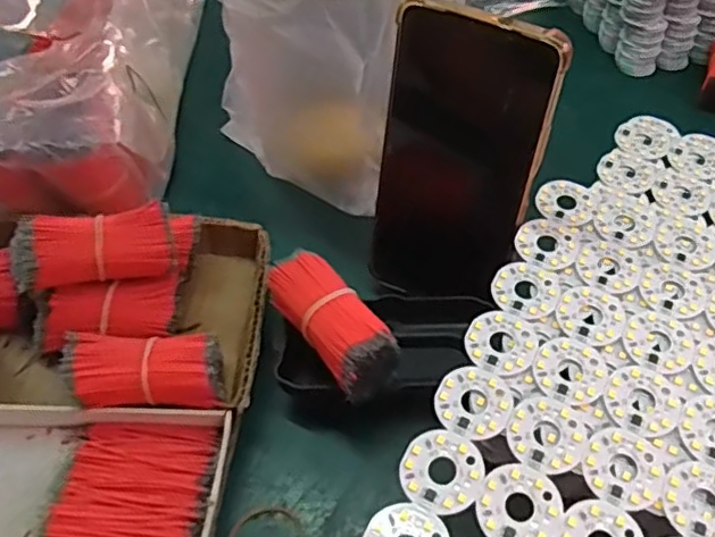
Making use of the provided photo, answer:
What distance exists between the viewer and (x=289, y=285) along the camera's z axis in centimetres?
33.8

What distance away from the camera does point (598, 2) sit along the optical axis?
0.538 meters

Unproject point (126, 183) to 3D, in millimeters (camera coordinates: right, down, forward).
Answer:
(-132, -51, 418)

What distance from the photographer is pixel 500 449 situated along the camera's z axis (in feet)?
0.874

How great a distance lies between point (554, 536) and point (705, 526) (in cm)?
5.5

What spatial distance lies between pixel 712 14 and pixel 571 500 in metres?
0.428

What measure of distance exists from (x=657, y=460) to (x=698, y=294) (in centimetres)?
8.6

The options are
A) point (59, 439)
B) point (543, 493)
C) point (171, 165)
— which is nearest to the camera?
point (543, 493)

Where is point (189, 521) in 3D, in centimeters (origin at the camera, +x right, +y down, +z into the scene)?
(-7.0, 10.7, 31.7)

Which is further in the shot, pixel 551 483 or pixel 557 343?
pixel 557 343

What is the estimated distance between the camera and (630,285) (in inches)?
12.17

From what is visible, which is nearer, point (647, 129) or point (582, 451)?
point (582, 451)

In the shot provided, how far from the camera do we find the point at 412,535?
9.84 inches

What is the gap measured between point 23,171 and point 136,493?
180mm

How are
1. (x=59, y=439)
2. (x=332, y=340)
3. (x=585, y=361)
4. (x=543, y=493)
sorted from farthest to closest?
(x=59, y=439), (x=332, y=340), (x=585, y=361), (x=543, y=493)

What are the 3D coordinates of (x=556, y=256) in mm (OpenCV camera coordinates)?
(95, -6, 321)

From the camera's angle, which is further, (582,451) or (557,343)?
(557,343)

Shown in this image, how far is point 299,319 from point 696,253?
193 mm

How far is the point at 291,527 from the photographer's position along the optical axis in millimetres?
328

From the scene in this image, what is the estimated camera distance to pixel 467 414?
0.276m

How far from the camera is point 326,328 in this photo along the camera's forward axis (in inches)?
12.76

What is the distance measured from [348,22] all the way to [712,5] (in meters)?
0.332

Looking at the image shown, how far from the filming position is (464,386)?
28.3cm
